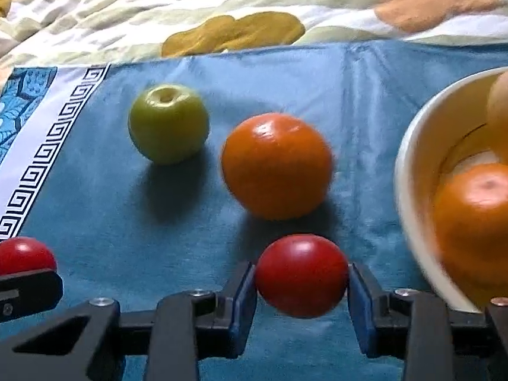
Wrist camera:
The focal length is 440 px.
Which is true of the red tomato-like fruit seen at <304, 270> compared with the green fruit seen at <168, 120>: it is farther from the camera, or it is closer to the camera?
Answer: closer
Say right or left: which way should the green fruit seen at <168, 120> move to be centred horizontally in this photo?
Answer: right
right or left: where does the red tomato-like fruit seen at <304, 270> have to go to get to the green fruit seen at <168, 120>?
Answer: left
In camera depth, does carrying the orange seen at <278, 161> to the red tomato-like fruit seen at <304, 270> take it farther from the lens or closer to the lens?
Answer: closer
In the camera image, is the green fruit seen at <168, 120> up or down from the red tomato-like fruit seen at <304, 270>?
Answer: up
Someone wants to drag the orange seen at <278, 161> to the green fruit seen at <168, 120>. Do they drag it right or left in the picture?
Answer: left
Tell me whether the red tomato-like fruit seen at <304, 270> needs to go down or up in the image to reach the orange seen at <278, 161>.
Answer: up
